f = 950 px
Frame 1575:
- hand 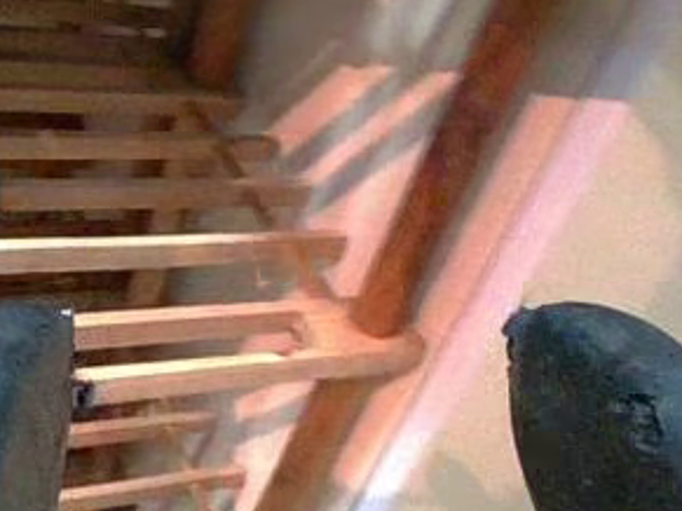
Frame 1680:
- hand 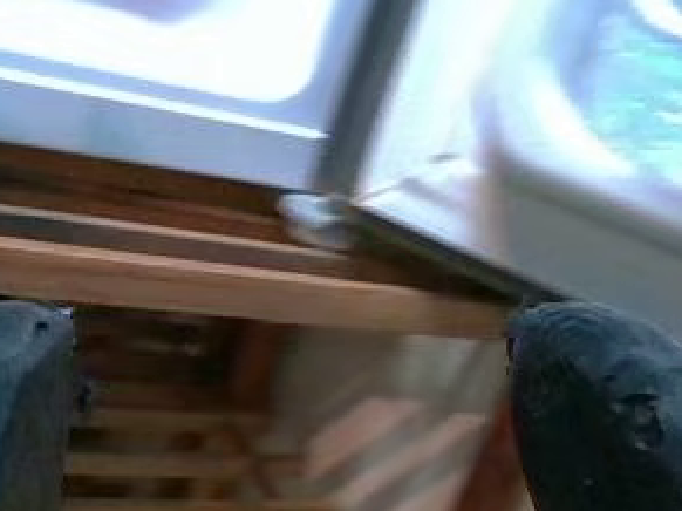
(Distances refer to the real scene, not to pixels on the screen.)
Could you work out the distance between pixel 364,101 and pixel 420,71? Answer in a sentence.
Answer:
Measured point to point, pixel 364,101 and pixel 420,71 are 1.4 inches apart.
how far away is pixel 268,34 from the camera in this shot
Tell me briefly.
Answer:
Pixel 268,34 has a depth from the camera of 14.7 inches.
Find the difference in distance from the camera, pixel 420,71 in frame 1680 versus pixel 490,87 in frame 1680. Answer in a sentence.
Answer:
The depth gap between pixel 490,87 in frame 1680 and the farther pixel 420,71 in frame 1680 is 2.0 inches.
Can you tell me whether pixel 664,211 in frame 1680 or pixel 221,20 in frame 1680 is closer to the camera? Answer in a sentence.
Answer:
Weighing pixel 664,211 in frame 1680 against pixel 221,20 in frame 1680 for camera distance, the nearer is pixel 664,211 in frame 1680.
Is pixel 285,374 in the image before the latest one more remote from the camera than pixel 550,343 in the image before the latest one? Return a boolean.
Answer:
True
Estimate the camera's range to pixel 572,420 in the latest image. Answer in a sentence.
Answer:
The image puts pixel 572,420 in the latest image at a depth of 3.4 inches.
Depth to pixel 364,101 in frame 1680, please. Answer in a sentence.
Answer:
The image puts pixel 364,101 in frame 1680 at a depth of 13.2 inches.
